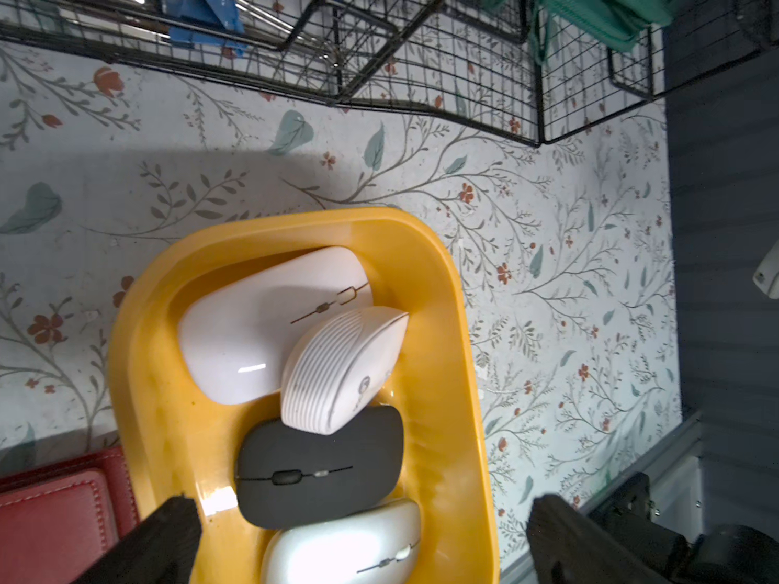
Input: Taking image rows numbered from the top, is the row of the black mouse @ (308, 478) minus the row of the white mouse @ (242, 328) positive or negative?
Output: positive
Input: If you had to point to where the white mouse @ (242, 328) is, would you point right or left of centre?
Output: left
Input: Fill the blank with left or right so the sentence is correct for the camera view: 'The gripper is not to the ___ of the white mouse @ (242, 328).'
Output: left
